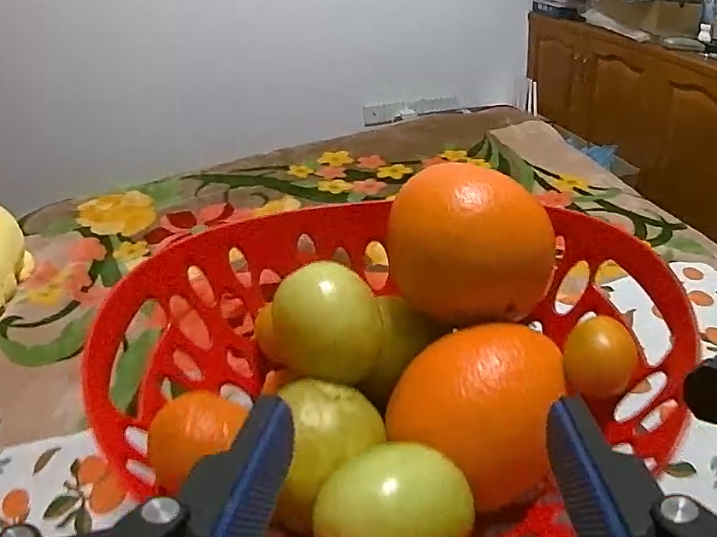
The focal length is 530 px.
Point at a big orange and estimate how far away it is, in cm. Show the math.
Location: (471, 241)
Edge pixels: (384, 241), (555, 248)
Size in pixels = √((555 - 384)² + (248 - 241)²) = 171 px
Physical size ≈ 8.0 cm
Distance = focal length × physical size / size in pixels = 530 × 8.0 / 171 = 24.8 cm
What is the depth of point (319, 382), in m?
0.20
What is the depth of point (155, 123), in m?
1.74
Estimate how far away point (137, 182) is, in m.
1.83
